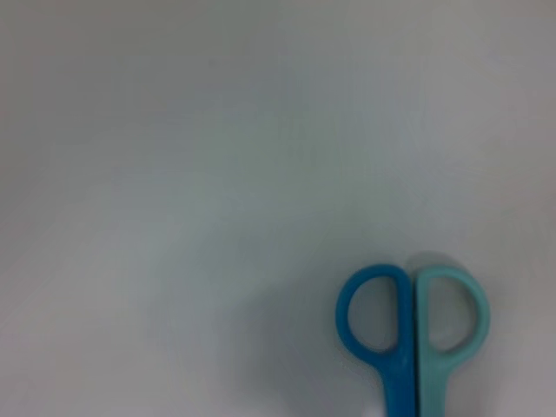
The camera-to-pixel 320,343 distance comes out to 7.2 inches.
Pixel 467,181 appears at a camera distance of 7.5 inches.
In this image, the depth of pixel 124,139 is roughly 7.4 inches.
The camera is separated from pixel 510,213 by 7.4 inches.
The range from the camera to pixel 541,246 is 7.4 inches.
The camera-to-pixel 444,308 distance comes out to 7.3 inches.
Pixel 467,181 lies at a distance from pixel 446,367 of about 2.6 inches.
